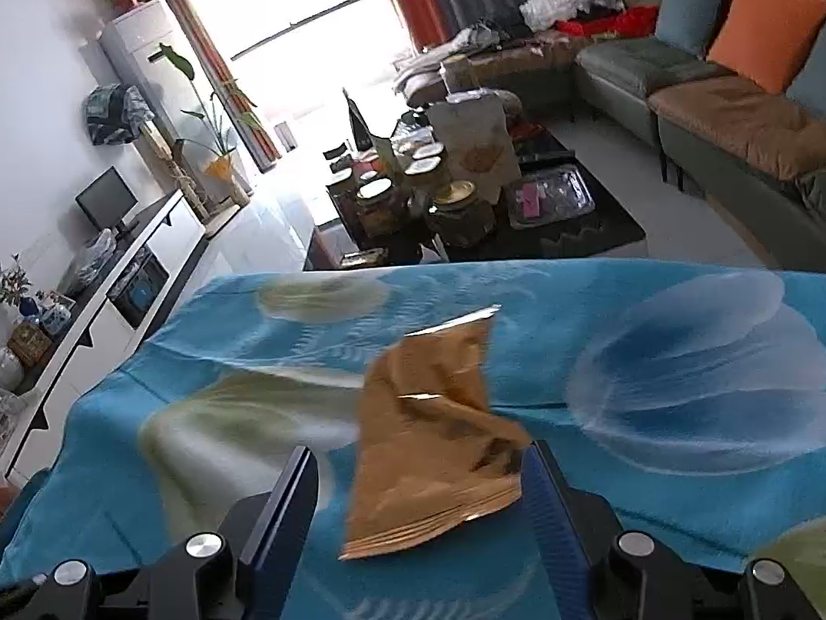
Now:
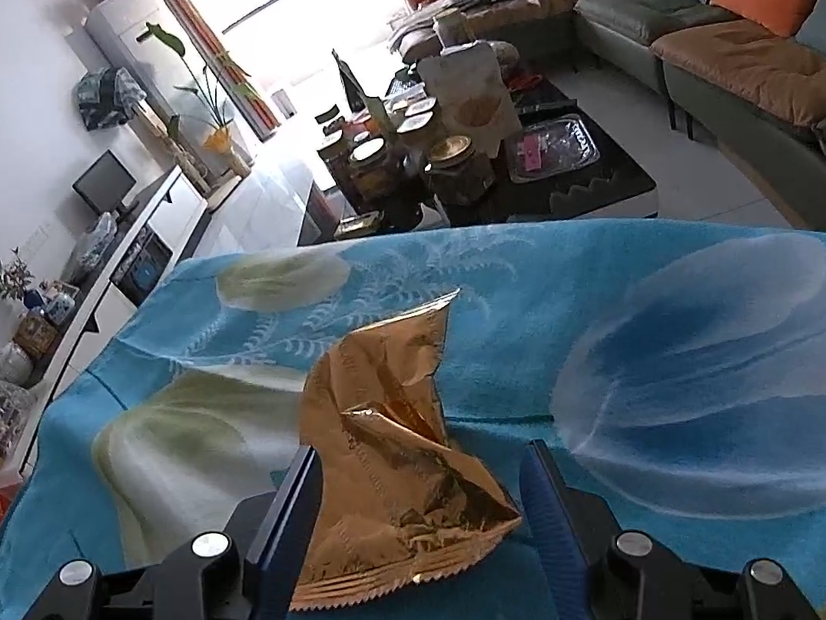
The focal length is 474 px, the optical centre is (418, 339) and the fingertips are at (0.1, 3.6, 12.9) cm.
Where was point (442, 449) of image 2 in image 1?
[490, 420]
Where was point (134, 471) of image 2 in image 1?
[187, 452]
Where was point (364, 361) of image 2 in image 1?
[421, 357]
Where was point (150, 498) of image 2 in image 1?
[209, 475]
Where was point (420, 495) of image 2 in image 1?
[469, 457]
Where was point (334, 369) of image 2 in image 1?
[393, 364]
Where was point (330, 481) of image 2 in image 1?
[389, 452]
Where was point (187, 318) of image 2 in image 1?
[228, 326]
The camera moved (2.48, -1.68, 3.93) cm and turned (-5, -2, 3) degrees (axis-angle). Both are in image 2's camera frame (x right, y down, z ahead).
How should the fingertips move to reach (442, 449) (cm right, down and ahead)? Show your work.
In image 1: (490, 420)
Lens distortion: small
With the camera's turn undone = (490, 420) rotated by (5, 2, -3) degrees = (509, 374)
Shift in y = 374 − 449 = -75 px
Pixels from centre = 374 − 339 = 35 px
Depth = (focal length × move down − pixels from centre × move ahead) ÷ shift = (474 × (-1.68) − 35 × 3.93) ÷ (-75) = (-796.32 − 137.55) ÷ (-75) = -933.87 ÷ (-75) = 12.5 cm
Right of the camera = (x − centre x) × depth ÷ focal length = (442 − 418) × 12.5 ÷ 474 = 0.6 cm
Down from the camera = (y − centre y) × depth ÷ focal length = (449 − 339) × 12.5 ÷ 474 = 2.9 cm
From the fingertips = (right, down, depth) − fingertips = (0.6, 2.9, 12.5) − (0.1, 3.6, 12.9) = (0.5, -0.7, -0.4) cm
Is that point where the fingertips would close? yes
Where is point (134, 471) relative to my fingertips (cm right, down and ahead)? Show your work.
In image 1: (187, 452)
Lens distortion: too large to triangulate
Estimated depth ≈ 18.6 cm
Right of the camera ≈ -13.3 cm
Down from the camera ≈ 6.1 cm
From the fingertips = (right, down, depth) − fingertips = (-13.3, 6.1, 18.6) − (0.1, 3.6, 12.9) = (-13.4, 2.5, 5.7) cm
Is that point where the fingertips would close? no
